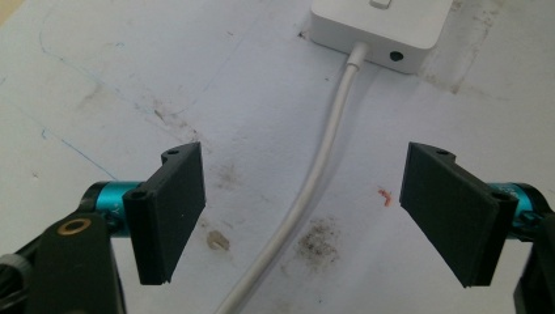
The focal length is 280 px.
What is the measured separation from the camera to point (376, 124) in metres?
0.19

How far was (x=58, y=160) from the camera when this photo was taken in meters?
0.20

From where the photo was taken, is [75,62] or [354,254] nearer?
[354,254]

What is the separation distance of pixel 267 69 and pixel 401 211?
0.13m

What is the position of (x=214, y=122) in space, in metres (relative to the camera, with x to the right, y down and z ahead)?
(-0.044, -0.024, 0.203)

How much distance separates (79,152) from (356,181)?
0.648 ft

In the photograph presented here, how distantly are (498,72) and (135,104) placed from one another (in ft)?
0.86

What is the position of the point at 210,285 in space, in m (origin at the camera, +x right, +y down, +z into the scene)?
(-0.040, 0.078, 0.169)

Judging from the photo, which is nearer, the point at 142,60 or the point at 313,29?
the point at 313,29

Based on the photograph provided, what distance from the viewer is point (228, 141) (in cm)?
19.7

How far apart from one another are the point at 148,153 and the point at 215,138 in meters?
0.05

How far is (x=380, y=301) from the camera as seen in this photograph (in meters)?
0.16

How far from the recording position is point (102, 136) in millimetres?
208

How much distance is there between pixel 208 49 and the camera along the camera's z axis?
223 mm

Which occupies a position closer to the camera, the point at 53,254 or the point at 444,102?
the point at 53,254

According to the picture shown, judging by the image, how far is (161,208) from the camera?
7.5 cm

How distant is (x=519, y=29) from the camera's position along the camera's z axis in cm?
20.3

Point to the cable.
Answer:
(321, 162)
